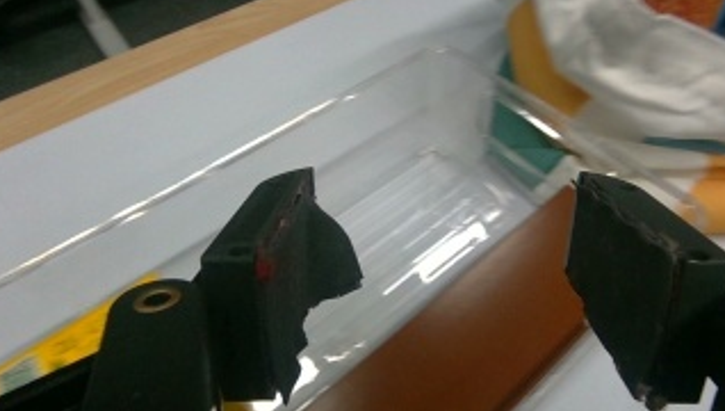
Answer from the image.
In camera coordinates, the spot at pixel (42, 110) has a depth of 41 centimetres.
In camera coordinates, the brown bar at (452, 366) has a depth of 18 centimetres.
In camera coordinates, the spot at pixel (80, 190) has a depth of 32 centimetres.
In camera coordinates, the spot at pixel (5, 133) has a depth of 39 centimetres.
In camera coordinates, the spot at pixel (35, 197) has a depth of 32 centimetres.
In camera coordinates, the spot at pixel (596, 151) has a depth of 26 centimetres.
